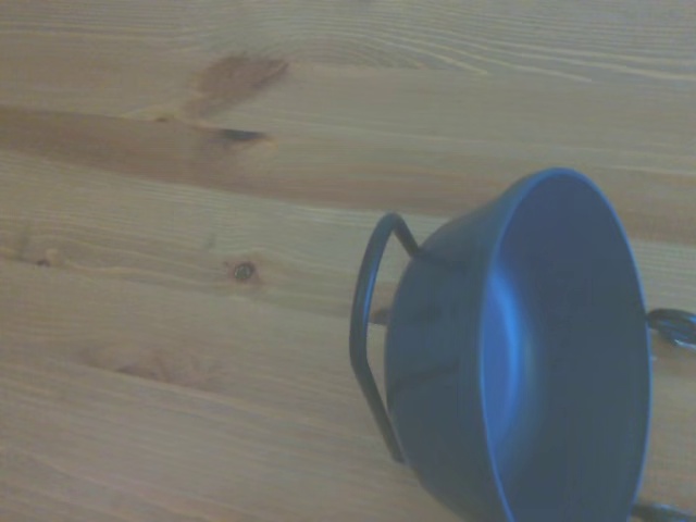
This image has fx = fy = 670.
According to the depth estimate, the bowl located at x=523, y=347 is 287 millimeters from the camera.
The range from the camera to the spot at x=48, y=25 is 425 millimeters.
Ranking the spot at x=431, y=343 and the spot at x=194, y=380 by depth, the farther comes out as the spot at x=194, y=380.
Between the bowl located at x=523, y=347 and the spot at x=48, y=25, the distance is 350 millimeters.
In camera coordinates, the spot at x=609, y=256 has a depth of 261 millimeters.
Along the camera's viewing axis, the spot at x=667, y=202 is 306 millimeters out.
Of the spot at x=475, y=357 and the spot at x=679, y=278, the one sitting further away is the spot at x=679, y=278.
